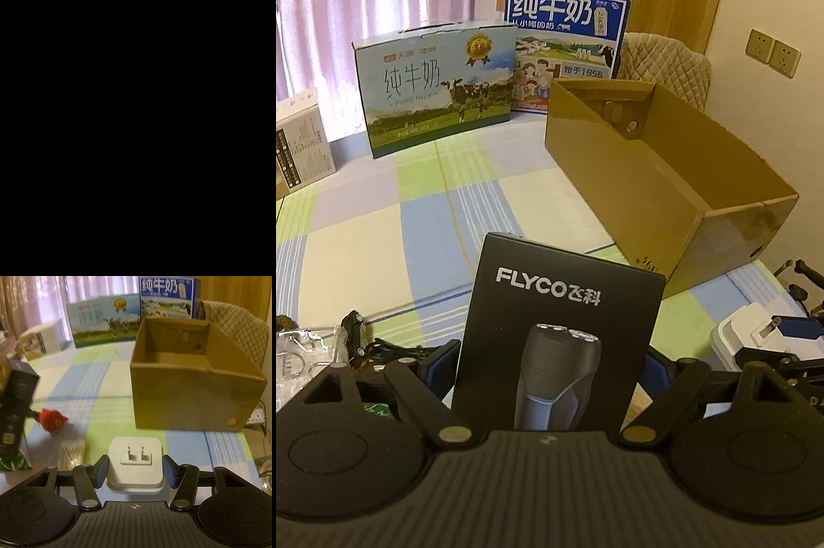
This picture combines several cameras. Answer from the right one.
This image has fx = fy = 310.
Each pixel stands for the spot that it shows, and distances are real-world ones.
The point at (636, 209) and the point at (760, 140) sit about 73 cm from each other.
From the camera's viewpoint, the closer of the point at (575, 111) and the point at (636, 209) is the point at (636, 209).
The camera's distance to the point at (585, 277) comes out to 13 cm.
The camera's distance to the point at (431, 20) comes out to 94 cm.
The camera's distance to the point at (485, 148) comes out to 50 cm.
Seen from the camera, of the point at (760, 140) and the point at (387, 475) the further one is the point at (760, 140).
